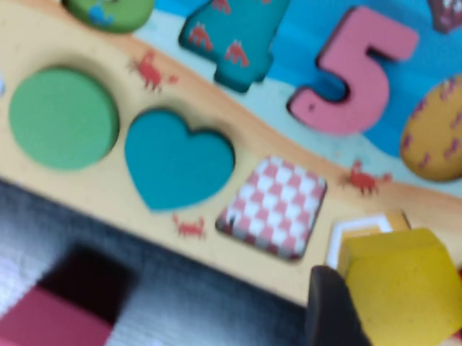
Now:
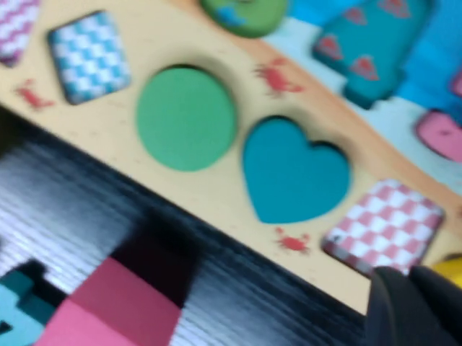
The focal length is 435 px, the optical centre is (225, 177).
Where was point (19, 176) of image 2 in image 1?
out of view
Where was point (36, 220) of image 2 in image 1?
out of view
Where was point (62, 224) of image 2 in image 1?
out of view
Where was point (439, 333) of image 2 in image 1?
on the gripper
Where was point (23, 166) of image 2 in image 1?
out of view
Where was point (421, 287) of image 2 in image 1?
on the gripper
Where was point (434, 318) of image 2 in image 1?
on the gripper
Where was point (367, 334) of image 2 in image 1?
on the gripper
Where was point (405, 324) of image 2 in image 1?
on the gripper
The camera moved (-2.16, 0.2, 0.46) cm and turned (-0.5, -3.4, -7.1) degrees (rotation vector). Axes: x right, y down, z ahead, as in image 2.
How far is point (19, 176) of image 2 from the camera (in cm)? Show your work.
In image 1: out of view, so can't triangulate
Estimated depth ≈ 17.8 cm
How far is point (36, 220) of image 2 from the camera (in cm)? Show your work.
In image 1: out of view, so can't triangulate
Estimated depth ≈ 18.2 cm
